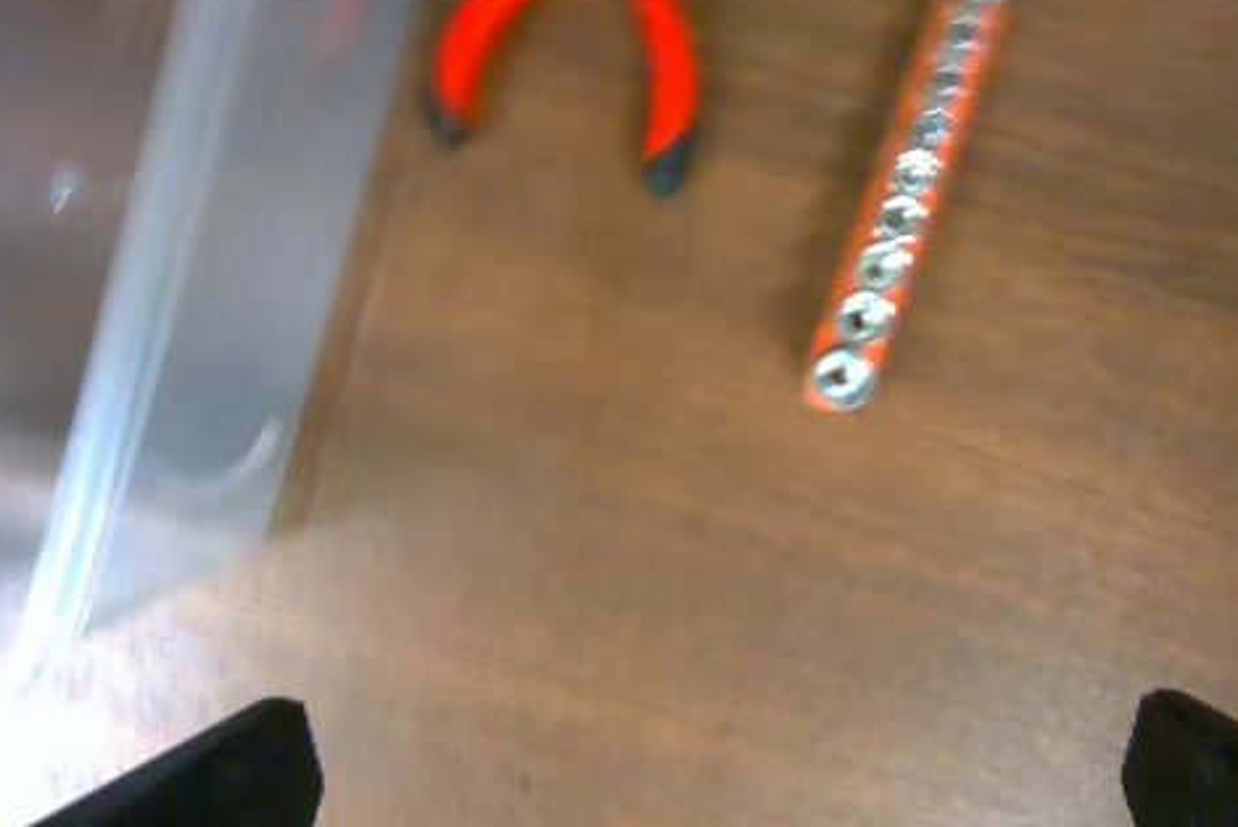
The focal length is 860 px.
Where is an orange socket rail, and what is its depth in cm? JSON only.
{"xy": [964, 27], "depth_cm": 22.8}
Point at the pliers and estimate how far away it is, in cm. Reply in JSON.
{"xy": [494, 3], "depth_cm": 22.4}
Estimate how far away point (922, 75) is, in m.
0.229
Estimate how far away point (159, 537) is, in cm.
24.7
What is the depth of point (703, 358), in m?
0.244
